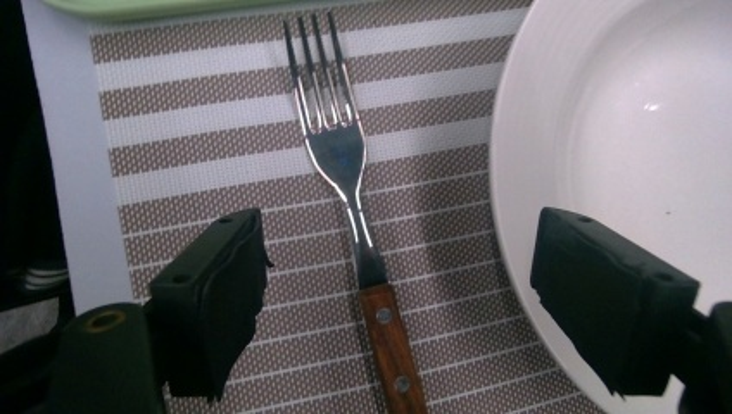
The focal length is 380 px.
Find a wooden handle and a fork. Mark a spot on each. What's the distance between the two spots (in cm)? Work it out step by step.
Wooden handle: at (399, 382), depth ≈ 14.1 cm
Fork: at (327, 106), depth ≈ 15.4 cm
Difference in the image plane ≈ 11.1 cm
Depth difference = 15.4 − 14.1 = 1.3 cm
Straight-line distance = √(difference in the image plane² + depth difference²) = √(11.1² + 1.3²) = 11.2 cm
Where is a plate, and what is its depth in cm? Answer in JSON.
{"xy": [612, 137], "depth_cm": 16.2}
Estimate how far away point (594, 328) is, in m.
0.076
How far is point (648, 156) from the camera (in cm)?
16.4
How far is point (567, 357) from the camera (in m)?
0.124
